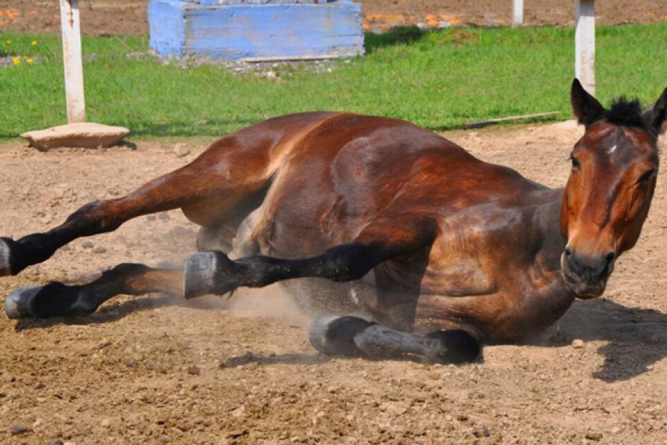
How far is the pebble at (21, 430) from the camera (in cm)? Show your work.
Endpoints: (10, 432), (31, 428)
Actual size ≈ 7.7 cm
Size in the image = √((31 − 10)² + (432 − 428)²) = 21 px
Focal length ≈ 2000 px
Distance = focal length × actual size / size in the image = 2000 × 7.7 / 21 = 733.3 cm
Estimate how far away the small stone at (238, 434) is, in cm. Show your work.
Endpoints: (226, 437), (248, 431)
Actual size ≈ 8.1 cm
Size in the image = √((248 − 226)² + (437 − 431)²) = 23 px
Distance = focal length × actual size / size in the image = 2000 × 8.1 / 23 = 704.3 cm
